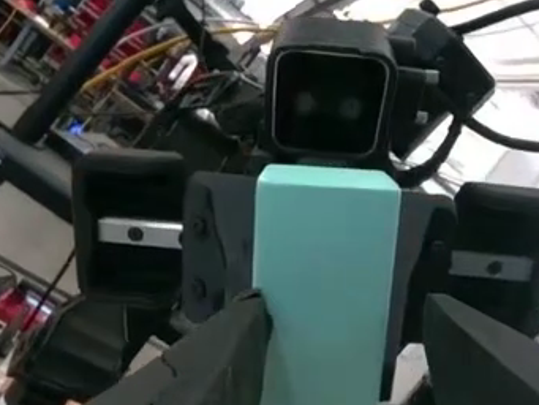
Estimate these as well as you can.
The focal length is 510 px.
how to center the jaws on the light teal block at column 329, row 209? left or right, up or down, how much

4 millimeters to the left, then 25 millimeters up

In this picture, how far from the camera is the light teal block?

98 millimeters

